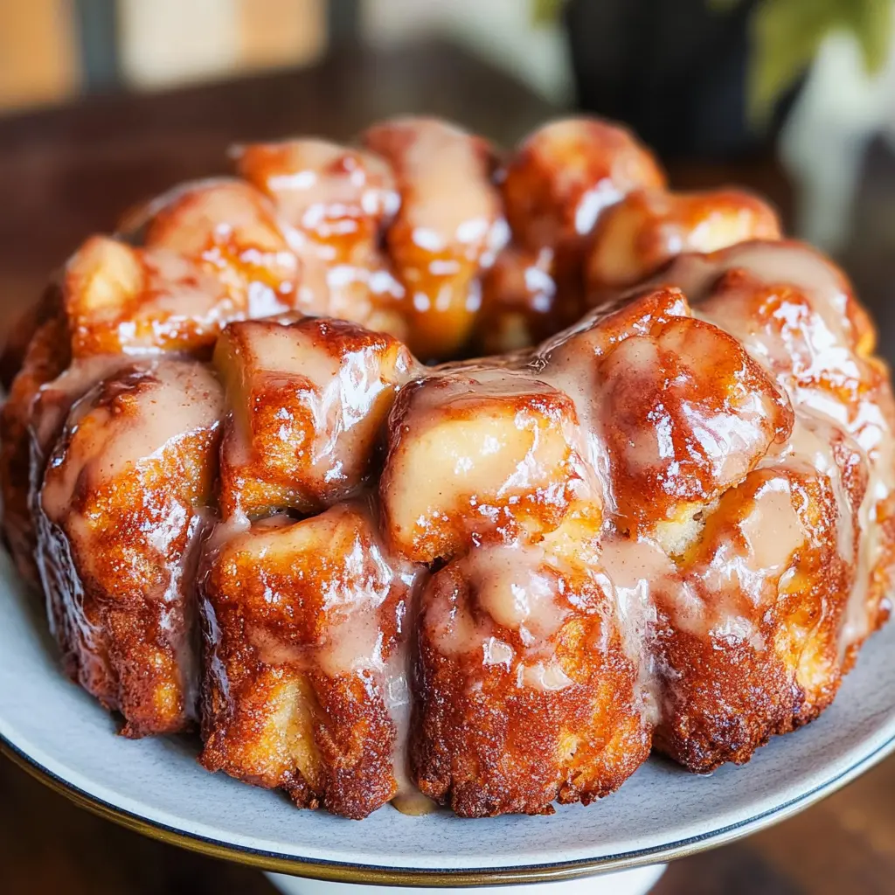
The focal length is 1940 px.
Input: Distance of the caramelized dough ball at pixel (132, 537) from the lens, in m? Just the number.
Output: 0.390
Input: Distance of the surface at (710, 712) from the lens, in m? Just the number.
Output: 0.388
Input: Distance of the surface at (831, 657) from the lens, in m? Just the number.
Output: 0.404
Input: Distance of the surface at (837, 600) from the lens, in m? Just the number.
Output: 0.403
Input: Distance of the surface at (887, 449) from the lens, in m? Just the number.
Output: 0.424
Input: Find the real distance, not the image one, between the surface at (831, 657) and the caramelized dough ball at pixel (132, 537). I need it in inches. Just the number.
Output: 5.8
